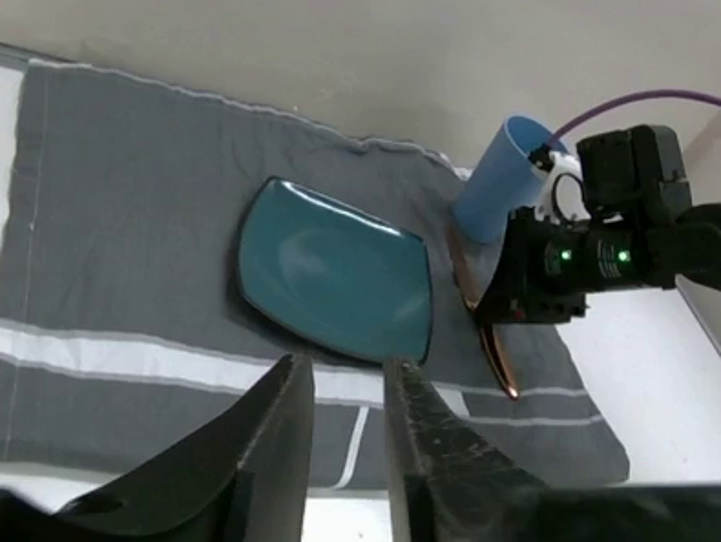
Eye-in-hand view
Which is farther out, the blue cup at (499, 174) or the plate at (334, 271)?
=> the blue cup
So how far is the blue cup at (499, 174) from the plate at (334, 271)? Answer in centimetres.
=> 21.7 centimetres
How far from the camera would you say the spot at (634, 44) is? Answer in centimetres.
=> 84.9 centimetres
